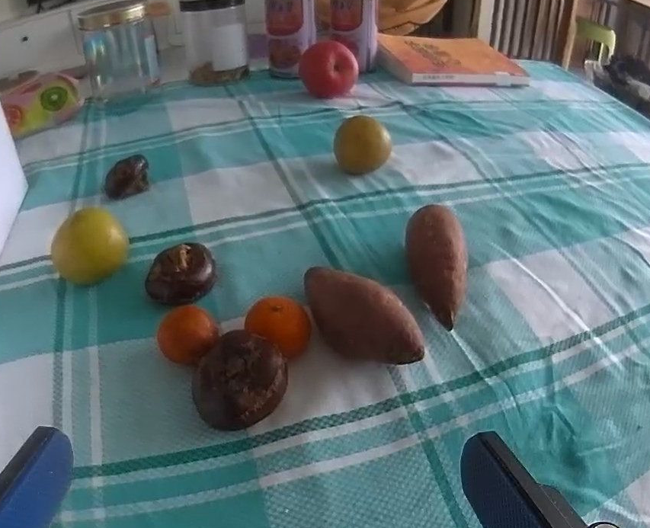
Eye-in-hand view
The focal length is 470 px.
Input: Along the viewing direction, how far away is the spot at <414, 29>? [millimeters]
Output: The depth is 1907 millimeters.
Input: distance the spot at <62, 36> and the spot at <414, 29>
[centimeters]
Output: I'd say 197.2 centimeters.
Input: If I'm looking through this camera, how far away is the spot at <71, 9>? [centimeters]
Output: 215.9 centimeters, roughly.
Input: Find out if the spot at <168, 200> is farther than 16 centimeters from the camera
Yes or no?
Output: yes
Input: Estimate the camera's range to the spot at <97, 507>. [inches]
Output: The camera is 7.0 inches from the spot at <97, 507>.
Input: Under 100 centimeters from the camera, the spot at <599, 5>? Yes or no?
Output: no
